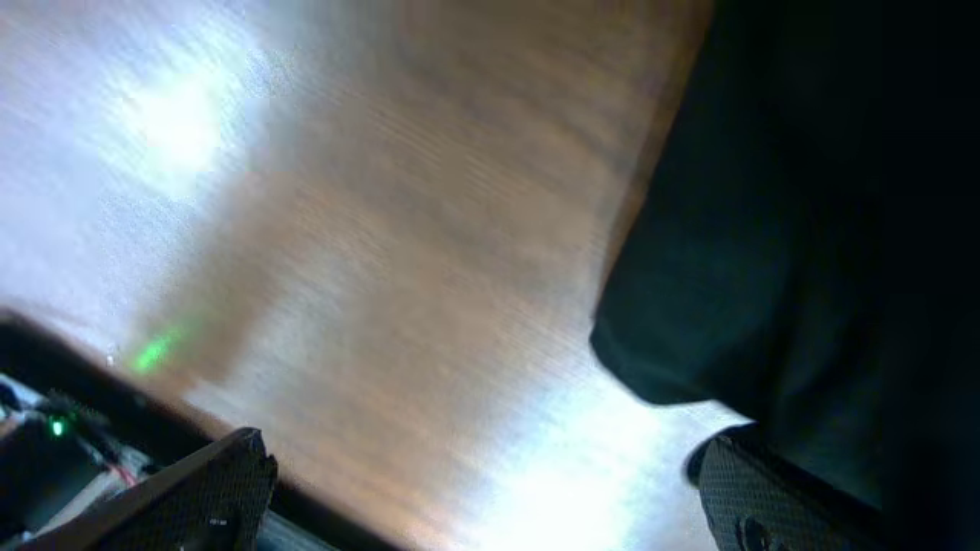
Operator: How much left-right adjustment before the fingers are lined up with the black garment @ (797, 230)?
(1) 0.081 m left
(2) 0.081 m right
Robot: (2) 0.081 m right
Operator: Tell me whether the jaws would still fall short of the black garment @ (797, 230) once pushed 0.1 m along their axis.
(1) Yes
(2) No
Robot: (2) No
